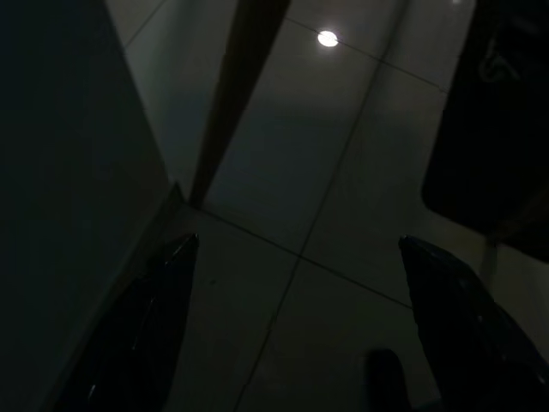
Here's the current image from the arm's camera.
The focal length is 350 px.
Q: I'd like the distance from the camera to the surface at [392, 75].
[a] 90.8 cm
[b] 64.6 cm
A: [a] 90.8 cm
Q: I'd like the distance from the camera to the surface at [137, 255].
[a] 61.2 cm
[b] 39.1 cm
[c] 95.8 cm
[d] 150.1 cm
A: [a] 61.2 cm
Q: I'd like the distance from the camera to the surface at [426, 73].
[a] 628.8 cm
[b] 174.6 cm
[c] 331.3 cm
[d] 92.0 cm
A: [d] 92.0 cm
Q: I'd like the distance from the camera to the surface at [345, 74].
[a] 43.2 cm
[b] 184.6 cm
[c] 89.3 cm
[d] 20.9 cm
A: [c] 89.3 cm
